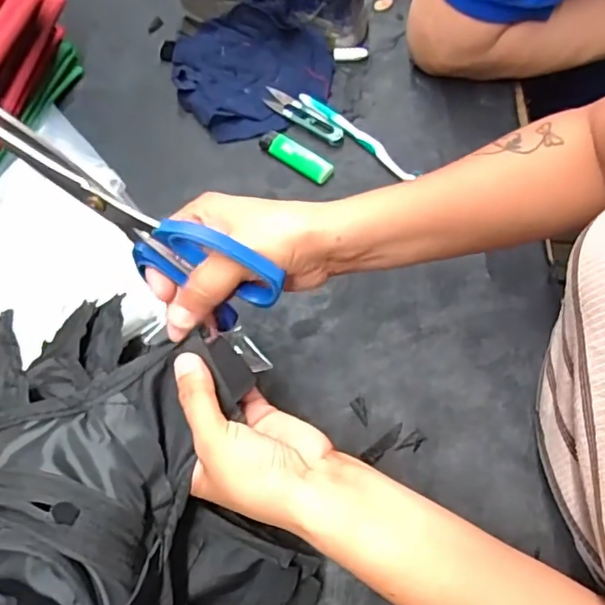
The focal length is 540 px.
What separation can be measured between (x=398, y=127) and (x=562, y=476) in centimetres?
37.0

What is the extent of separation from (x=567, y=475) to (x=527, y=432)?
0.286 ft

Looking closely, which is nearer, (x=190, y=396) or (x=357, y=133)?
(x=190, y=396)

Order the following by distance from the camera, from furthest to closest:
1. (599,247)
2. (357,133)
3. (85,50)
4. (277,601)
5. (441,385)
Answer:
1. (85,50)
2. (357,133)
3. (441,385)
4. (277,601)
5. (599,247)

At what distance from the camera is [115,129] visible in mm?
602

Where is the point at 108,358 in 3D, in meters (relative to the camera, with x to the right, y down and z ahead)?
(-0.146, 0.043, 0.431)

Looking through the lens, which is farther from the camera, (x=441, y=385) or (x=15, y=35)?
(x=15, y=35)

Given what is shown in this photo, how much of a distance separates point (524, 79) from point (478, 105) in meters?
0.053

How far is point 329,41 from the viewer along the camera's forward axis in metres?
0.589

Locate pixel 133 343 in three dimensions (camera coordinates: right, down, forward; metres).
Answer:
(-0.146, 0.037, 0.494)

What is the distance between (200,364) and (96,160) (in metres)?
0.335

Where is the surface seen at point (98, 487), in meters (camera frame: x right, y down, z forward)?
(-0.104, 0.096, 0.291)

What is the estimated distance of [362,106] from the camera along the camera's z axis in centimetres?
57.2

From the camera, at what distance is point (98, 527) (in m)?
0.281

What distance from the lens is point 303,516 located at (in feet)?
0.902

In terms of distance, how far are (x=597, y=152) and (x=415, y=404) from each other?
0.754 ft

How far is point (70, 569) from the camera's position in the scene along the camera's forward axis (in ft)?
0.887

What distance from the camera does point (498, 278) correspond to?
0.468 metres

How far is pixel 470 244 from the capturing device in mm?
351

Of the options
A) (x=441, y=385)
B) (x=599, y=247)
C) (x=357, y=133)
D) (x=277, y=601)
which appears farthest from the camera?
(x=357, y=133)

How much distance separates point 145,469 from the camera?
304 mm

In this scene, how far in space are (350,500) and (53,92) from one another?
1.771 feet

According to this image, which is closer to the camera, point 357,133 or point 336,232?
point 336,232
